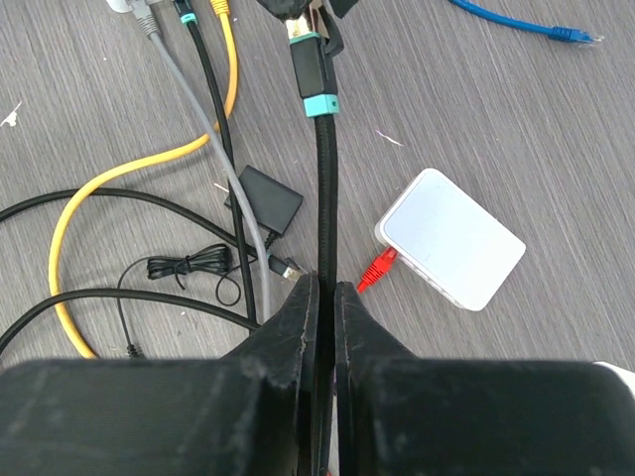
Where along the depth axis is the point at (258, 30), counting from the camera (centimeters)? around 35.6 cm
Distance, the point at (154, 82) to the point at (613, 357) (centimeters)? around 44.5 cm
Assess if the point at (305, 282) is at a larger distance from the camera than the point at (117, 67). no
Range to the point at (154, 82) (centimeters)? around 34.6 cm
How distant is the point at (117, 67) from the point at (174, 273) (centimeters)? around 16.9 cm
